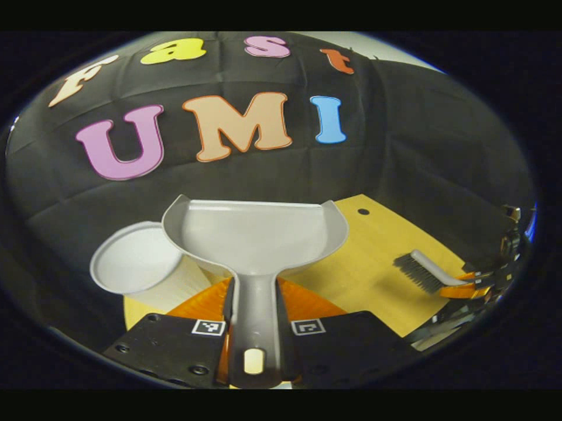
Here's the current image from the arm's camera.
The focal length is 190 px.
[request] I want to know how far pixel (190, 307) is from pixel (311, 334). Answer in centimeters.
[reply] Somewhere around 6.6 cm.
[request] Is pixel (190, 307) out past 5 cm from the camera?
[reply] yep
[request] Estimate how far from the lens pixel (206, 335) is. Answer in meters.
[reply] Somewhere near 0.056 m.
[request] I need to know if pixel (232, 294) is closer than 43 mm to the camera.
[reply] nope
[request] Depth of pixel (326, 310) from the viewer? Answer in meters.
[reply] Pixel (326, 310) sits about 0.089 m away.
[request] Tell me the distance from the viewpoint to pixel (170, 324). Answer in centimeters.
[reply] 5.7 cm or so.
